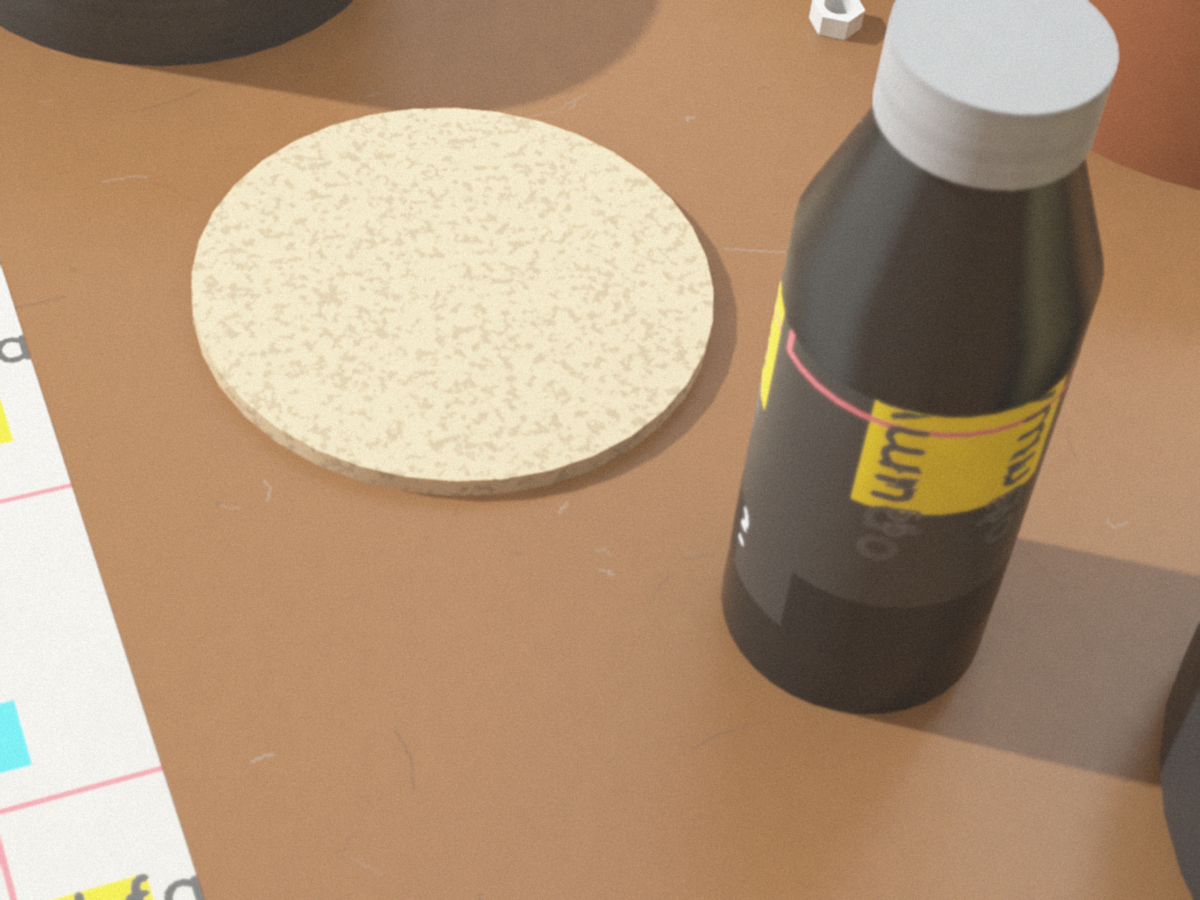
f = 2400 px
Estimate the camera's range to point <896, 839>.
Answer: 37.4cm
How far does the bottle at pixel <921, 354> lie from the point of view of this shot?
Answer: 32.6cm
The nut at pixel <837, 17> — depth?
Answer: 49.8cm
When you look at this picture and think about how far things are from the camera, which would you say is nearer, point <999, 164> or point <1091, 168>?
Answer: point <999, 164>
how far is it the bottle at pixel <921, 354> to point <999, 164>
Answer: 3.1cm
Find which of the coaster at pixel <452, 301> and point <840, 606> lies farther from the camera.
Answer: the coaster at pixel <452, 301>
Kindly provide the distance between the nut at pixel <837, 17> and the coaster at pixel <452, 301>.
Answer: 11.6cm
